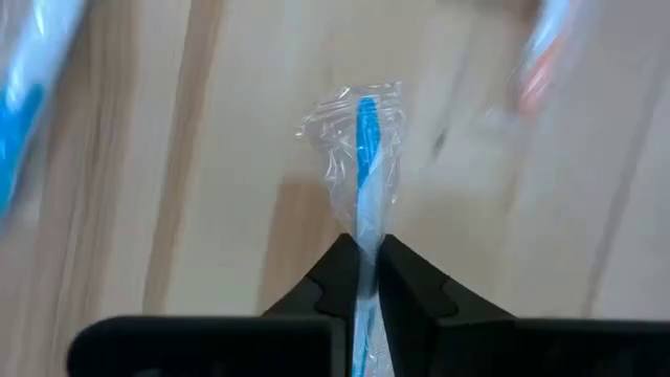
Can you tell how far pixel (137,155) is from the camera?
~12.5 cm
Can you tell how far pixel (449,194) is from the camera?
~12.8 cm
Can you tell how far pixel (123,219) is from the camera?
~12.7 cm
